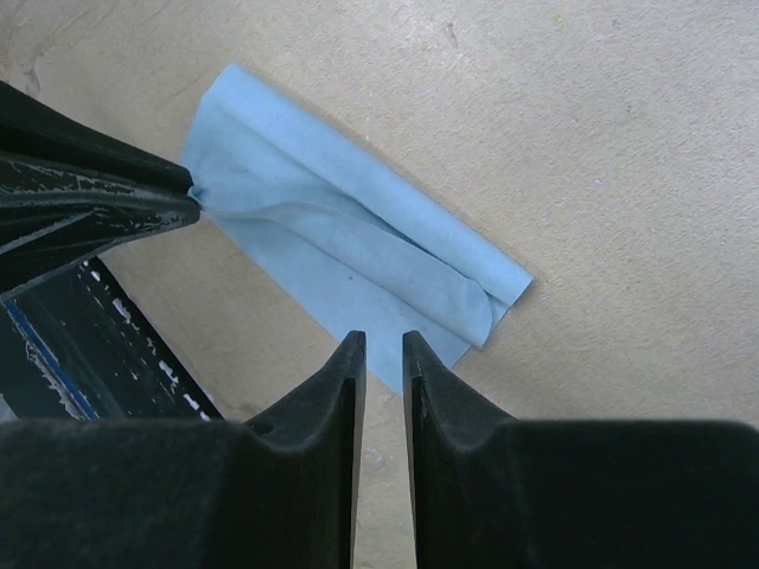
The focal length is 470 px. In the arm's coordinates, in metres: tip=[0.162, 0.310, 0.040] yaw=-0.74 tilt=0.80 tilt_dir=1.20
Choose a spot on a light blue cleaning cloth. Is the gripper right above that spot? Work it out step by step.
Light blue cleaning cloth: at (372, 257)
Spot straight below the gripper: (410, 321)
Gap right in the image ~ -0.012 m
Gap up in the image ~ 0.024 m
Image right, in the arm's axes = (cos(yaw), sin(yaw)) = (cos(-0.74), sin(-0.74)) = (0.738, -0.674)
Image up, in the arm's axes = (-sin(yaw), cos(yaw)) = (0.674, 0.738)
Move = gap right * image right + gap up * image up = -0.012 * (0.738, -0.674) + 0.024 * (0.674, 0.738) = (0.007, 0.026) m
Goal = tip + move = (0.162, 0.310) + (0.007, 0.026) = (0.169, 0.336) m
Distance to move = sqrt(0.007**2 + 0.026**2) = 0.027 m
Lined up (within 0.02 m)? 0.027 >= 0.02, so no
